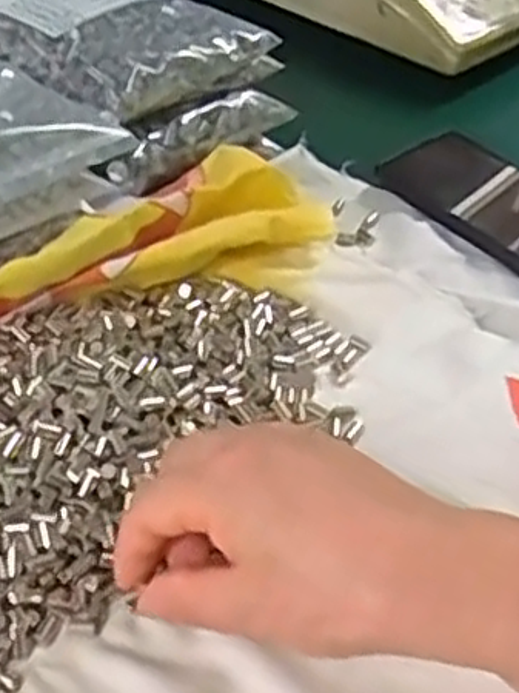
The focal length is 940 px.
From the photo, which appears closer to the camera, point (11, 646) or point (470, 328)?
point (11, 646)

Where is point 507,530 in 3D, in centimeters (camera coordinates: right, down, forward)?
(7.7, 5.7, 30.5)

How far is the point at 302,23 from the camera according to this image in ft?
2.45

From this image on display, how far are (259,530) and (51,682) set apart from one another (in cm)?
9.9

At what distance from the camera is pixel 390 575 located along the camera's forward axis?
0.29m

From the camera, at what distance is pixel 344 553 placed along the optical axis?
295 millimetres

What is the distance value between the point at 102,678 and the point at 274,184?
0.29 m

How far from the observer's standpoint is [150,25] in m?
0.51

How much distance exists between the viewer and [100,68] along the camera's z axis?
478 millimetres

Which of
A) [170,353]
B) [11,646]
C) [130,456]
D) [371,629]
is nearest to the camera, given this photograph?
[371,629]

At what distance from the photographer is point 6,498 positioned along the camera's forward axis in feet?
1.20

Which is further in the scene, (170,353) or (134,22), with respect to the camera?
(134,22)

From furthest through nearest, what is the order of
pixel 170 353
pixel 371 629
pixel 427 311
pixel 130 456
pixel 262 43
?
pixel 262 43
pixel 427 311
pixel 170 353
pixel 130 456
pixel 371 629

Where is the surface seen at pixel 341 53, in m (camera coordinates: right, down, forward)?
(0.066, -0.238, 0.751)

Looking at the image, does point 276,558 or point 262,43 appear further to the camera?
point 262,43

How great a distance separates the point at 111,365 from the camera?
0.42 meters

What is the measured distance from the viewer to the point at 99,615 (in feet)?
1.17

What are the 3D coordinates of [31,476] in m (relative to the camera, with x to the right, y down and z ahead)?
(-0.090, 0.051, 0.375)

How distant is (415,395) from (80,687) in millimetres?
202

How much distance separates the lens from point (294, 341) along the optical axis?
1.540 ft

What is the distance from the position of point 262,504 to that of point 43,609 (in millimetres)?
104

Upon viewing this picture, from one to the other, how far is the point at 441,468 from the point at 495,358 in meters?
0.08

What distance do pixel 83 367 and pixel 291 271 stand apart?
143 millimetres
